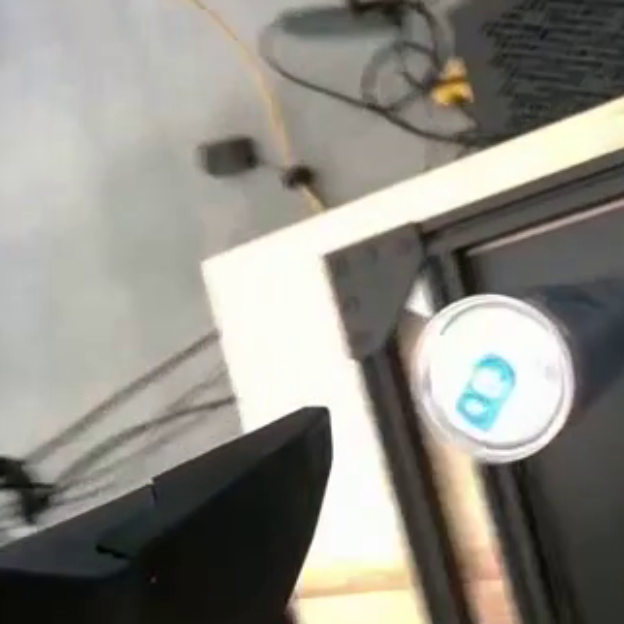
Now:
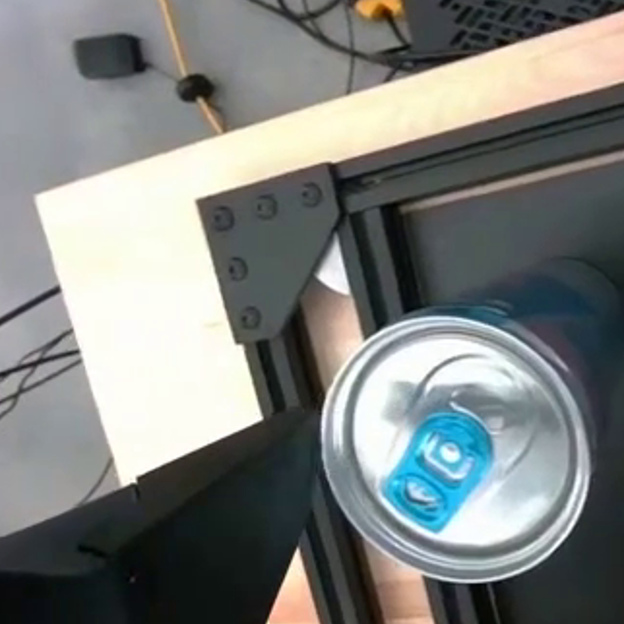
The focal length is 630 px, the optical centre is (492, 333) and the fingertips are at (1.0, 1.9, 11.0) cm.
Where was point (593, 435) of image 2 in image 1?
[581, 378]
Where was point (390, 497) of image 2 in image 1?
[459, 413]
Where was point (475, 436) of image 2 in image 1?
[504, 372]
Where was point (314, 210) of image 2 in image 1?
[405, 257]
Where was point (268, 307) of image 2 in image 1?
[373, 330]
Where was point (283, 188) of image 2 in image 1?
[383, 243]
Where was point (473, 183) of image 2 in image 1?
[519, 228]
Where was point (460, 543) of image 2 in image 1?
[501, 441]
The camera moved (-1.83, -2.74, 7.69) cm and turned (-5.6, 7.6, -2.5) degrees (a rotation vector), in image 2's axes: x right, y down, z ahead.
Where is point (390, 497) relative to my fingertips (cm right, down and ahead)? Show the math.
Match in image 1: (459, 413)
Lens distortion: small
Corrected for the turn = (459, 413) rotated by (5.6, -7.6, 2.5) degrees = (372, 348)
Parallax in y = 348 − 497 = -149 px
Pixels from centre = 348 − 333 = 15 px
Depth = (focal length × move down − pixels from centre × move ahead) / parallax = (630 × (-2.74) − 15 × 7.69) / (-149) = (-1726.2 − 115.35) / (-149) = -1841.55 / (-149) = 12.4 cm
Right of the camera = (x − centre x) × depth / focal length = (390 − 492) × 12.4 / 630 = -2.0 cm
Down from the camera = (y − centre y) × depth / focal length = (497 − 333) × 12.4 / 630 = 3.2 cm
From the fingertips = (right, down, depth) − fingertips = (-2.0, 3.2, 12.4) − (1.0, 1.9, 11.0) = (-3.0, 1.3, 1.4) cm
Between the fingers? maybe
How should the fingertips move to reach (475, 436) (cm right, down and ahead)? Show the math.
Match in image 1: (504, 372)
Lens distortion: small
Corrected for the turn = (504, 372) rotated by (5.6, -7.6, 2.5) degrees = (420, 309)
Parallax in y = 309 − 436 = -127 px
Pixels from centre = 309 − 333 = -24 px
Depth = (focal length × move down − pixels from centre × move ahead) / parallax = (630 × (-2.74) − (-24) × 7.69) / (-127) = (-1726.2 − (-184.56)) / (-127) = -1541.64 / (-127) = 12.1 cm
Right of the camera = (x − centre x) × depth / focal length = (475 − 492) × 12.1 / 630 = -0.3 cm
Down from the camera = (y − centre y) × depth / focal length = (436 − 333) × 12.1 / 630 = 2.0 cm
From the fingertips = (right, down, depth) − fingertips = (-0.3, 2.0, 12.1) − (1.0, 1.9, 11.0) = (-1.3, 0.1, 1.1) cm
Between the fingers? maybe
